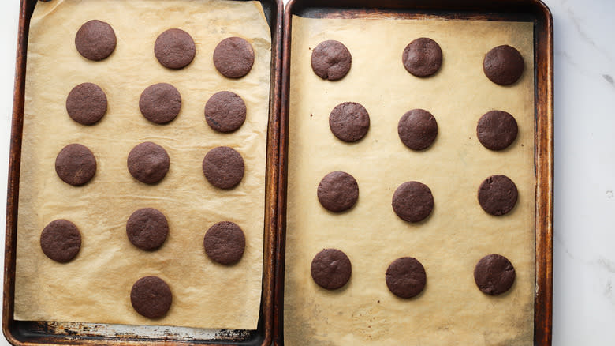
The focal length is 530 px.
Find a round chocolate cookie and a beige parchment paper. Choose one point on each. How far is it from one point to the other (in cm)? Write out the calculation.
Round chocolate cookie: pixel (225, 242), depth ≈ 64.2 cm
Beige parchment paper: pixel (400, 166), depth ≈ 65.7 cm
Gap in the image plane ≈ 23.2 cm
Depth gap = 65.7 - 64.2 = 1.5 cm
Straight-line distance = √(gap in the image plane² + depth gap²) = √(23.2² + 1.5²) = 23.2 cm
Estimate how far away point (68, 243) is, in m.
0.641
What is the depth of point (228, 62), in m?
0.656
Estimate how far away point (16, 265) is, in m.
0.641
